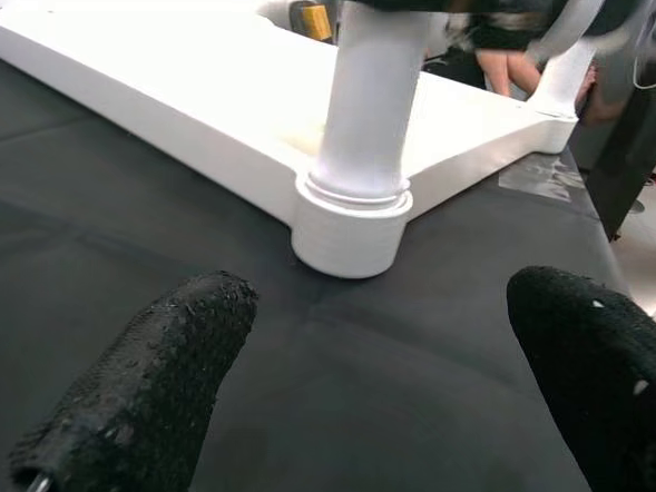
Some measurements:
estimated depth of pixel (539, 171)	435 mm
pixel (131, 454) depth from viewpoint	58 mm
pixel (157, 358) depth from viewpoint	67 mm
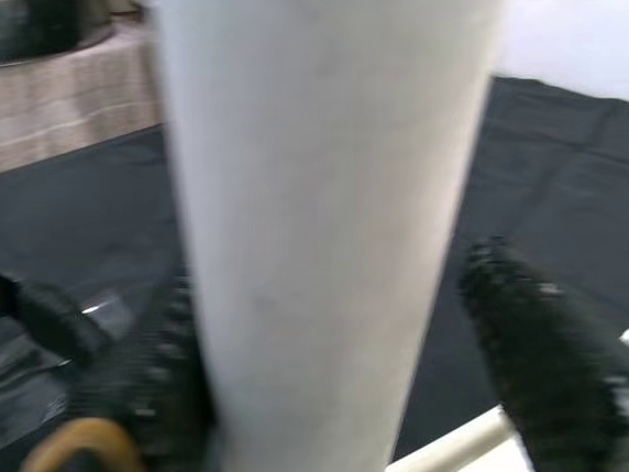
estimated depth of pixel (195, 384)	64 mm
pixel (328, 361) depth from viewpoint	61 mm
pixel (538, 357) depth from viewpoint	69 mm
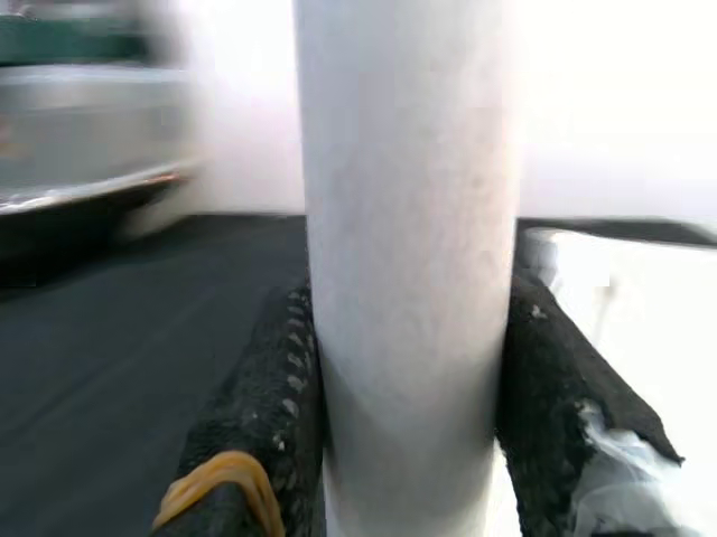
estimated depth of pixel (93, 495)	248 mm
pixel (447, 364) depth from viewpoint	66 mm
pixel (547, 495) depth from viewpoint	60 mm
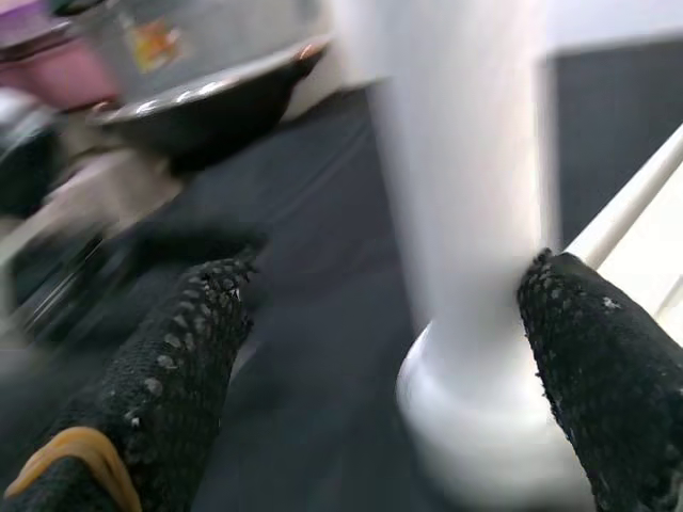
estimated depth of pixel (661, 337)	67 mm
pixel (521, 60) depth from viewpoint	80 mm
pixel (474, 54) depth from viewpoint	76 mm
